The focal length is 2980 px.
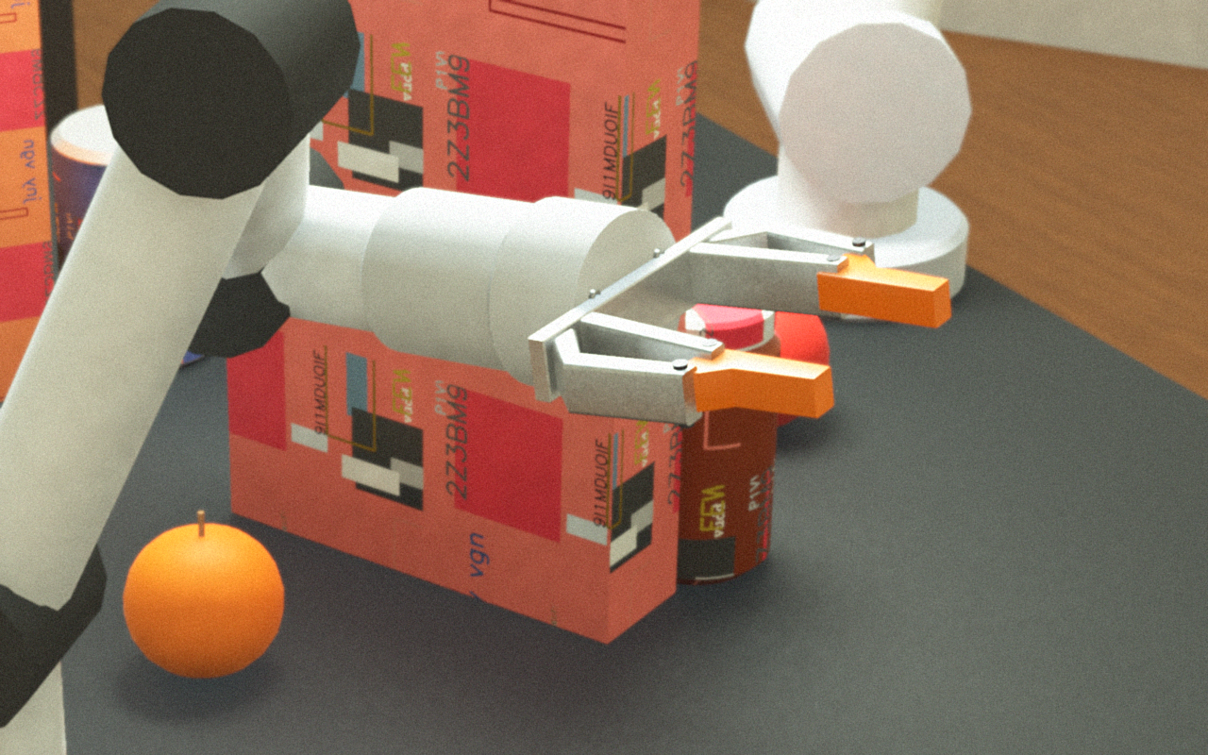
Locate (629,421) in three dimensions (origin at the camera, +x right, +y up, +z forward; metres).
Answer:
(0.010, -0.017, 1.139)

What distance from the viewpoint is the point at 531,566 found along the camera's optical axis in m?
1.178

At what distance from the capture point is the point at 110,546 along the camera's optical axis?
123.3 centimetres

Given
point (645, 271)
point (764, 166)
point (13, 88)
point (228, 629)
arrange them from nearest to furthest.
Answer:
1. point (645, 271)
2. point (228, 629)
3. point (13, 88)
4. point (764, 166)

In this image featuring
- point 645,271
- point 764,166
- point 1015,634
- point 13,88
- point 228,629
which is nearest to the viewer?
point 645,271

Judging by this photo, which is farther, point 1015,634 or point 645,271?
point 1015,634

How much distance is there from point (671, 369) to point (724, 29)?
12.917 ft

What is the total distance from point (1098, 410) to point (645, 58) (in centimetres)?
38.8

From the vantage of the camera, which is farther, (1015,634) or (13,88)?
(13,88)

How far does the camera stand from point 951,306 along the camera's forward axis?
1.479m

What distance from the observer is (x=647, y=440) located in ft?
3.792

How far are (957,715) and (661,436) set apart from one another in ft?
0.516

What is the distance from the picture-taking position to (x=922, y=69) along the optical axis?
1.412 m

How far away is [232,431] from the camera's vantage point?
4.083 ft

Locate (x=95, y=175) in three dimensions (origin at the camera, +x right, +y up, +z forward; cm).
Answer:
(-22.8, 9.1, 133.8)

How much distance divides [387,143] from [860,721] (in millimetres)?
284

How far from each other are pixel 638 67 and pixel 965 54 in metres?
3.629

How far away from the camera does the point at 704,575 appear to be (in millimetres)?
1208

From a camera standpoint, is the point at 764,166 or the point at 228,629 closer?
the point at 228,629

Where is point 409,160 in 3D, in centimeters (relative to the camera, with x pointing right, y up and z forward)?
(-7.5, 8.3, 114.0)

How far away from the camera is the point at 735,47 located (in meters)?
4.642

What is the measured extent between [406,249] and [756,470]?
323 mm

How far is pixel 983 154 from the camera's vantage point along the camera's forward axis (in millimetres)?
4248
